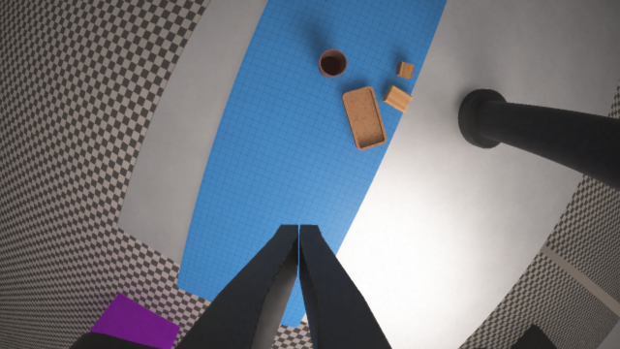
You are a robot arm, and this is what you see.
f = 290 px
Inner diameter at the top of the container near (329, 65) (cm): 3.0
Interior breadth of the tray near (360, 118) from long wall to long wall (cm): 3.6
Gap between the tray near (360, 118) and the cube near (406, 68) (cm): 4.0
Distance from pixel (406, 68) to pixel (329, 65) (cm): 10.1
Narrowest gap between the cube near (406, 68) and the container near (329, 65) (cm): 7.6
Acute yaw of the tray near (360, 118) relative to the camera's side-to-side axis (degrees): 72
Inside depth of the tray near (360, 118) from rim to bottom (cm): 0.8
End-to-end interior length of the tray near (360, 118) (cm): 7.3
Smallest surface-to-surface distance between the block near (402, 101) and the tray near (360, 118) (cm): 0.9
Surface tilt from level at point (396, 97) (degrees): 0
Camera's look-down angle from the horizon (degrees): 74
